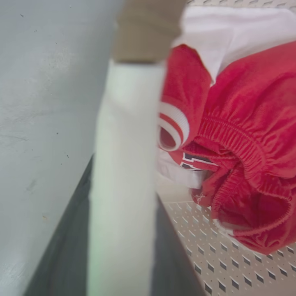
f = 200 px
Input: Camera distance of pixel (241, 105)? Reply in plain English.
Output: I'd say 7.0 inches.
Input: Find the depth of pixel (6, 176). Reply in plain English.
Output: Somewhere near 8.5 inches.
Input: Pixel (229, 94) — depth? Reply in plain English.
Output: Close to 7.0 inches.
Input: the depth at pixel (0, 204)? Reply in plain English.
Output: 9.0 inches or so.
Input: Estimate the real-world distance between pixel (6, 176) and pixel (241, 105). Reply in plain English.
Output: ~10.1 inches
Input: Range to pixel (254, 160)? Reply in plain English.
Output: Around 7.6 inches.
